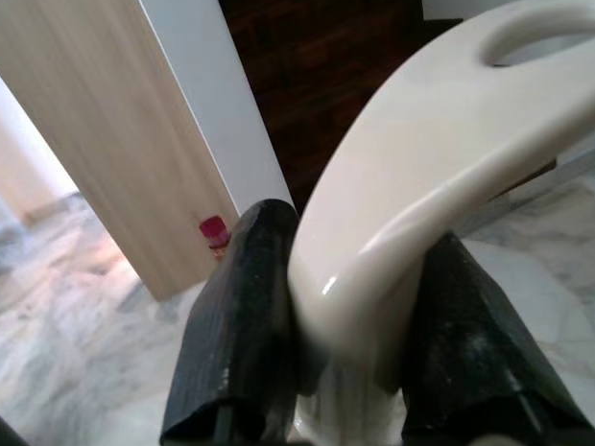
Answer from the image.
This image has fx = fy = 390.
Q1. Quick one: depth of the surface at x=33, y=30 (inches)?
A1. 40.2 in

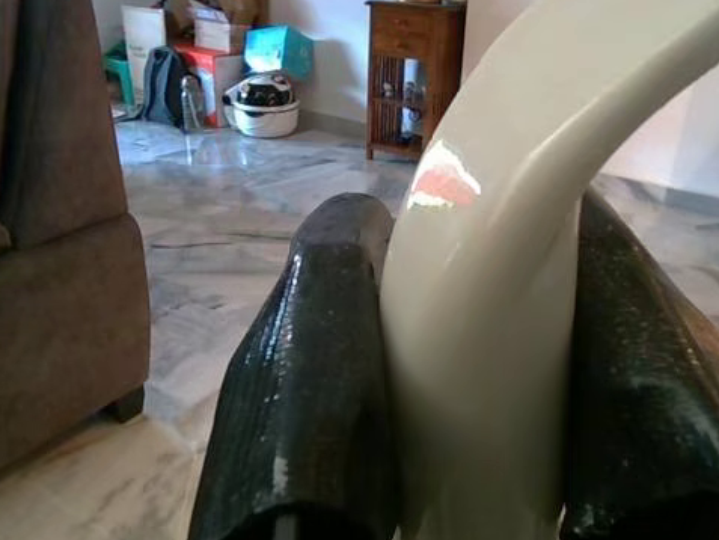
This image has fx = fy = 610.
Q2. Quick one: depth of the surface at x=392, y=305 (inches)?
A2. 2.6 in

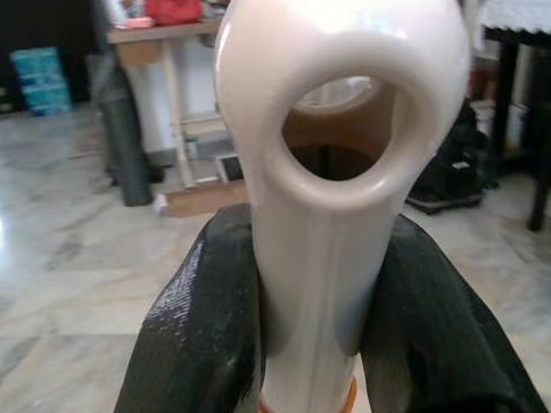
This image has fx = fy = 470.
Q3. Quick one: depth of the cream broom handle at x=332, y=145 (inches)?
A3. 2.7 in

